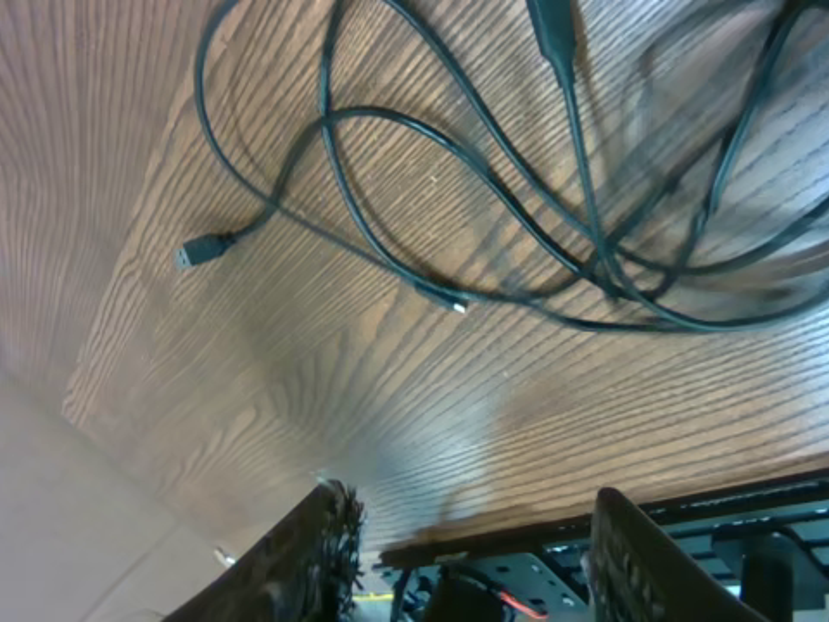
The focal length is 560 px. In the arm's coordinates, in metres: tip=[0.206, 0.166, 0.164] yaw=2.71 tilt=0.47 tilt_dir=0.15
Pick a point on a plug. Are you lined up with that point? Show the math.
Plug: pixel (201, 249)
Spot straight below the gripper: (659, 140)
Error right in the picture ≈ -0.279 m
Error up in the picture ≈ -0.120 m
Picture right, in the arm's axes = (cos(yaw), sin(yaw)) = (cos(2.71), sin(2.71)) = (-0.908, 0.418)
Picture up, in the arm's axes = (-sin(yaw), cos(yaw)) = (-0.418, -0.908)
Move = error right * picture right + error up * picture up = -0.279 * (-0.908, 0.418) + (-0.120) * (-0.418, -0.908) = (0.303, -0.008) m
Target = tip + move = (0.206, 0.166) + (0.303, -0.008) = (0.509, 0.158) m
Distance to move = sqrt(0.303^2 + (-0.008)^2) = 0.303 m
Lined up (within 0.02 m)? 0.303 >= 0.02, so no
